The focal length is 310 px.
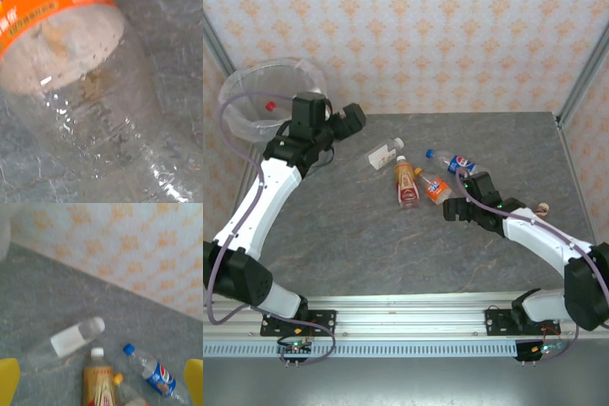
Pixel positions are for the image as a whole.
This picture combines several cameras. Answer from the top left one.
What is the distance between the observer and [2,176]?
0.637ft

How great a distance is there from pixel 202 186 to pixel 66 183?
0.091m

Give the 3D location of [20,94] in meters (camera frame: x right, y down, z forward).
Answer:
(-0.035, -0.003, 0.138)

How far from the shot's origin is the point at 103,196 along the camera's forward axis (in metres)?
0.125

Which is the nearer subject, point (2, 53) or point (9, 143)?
point (2, 53)

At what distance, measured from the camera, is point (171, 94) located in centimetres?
18.0

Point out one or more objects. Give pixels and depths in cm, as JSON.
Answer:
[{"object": "orange bottle", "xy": [97, 129], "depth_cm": 12.7}]

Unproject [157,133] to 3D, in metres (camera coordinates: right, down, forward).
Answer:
(0.024, 0.014, 0.128)

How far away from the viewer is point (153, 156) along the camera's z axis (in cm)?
12.3

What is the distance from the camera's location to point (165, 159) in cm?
12.3

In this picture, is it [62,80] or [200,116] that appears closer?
[62,80]

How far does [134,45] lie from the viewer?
0.145m

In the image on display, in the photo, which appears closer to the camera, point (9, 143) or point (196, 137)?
point (196, 137)

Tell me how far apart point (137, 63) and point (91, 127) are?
36 millimetres

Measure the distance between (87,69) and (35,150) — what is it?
0.086 m

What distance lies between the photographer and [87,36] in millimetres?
128

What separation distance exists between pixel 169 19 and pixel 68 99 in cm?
9.7

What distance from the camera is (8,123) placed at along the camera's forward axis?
200 mm
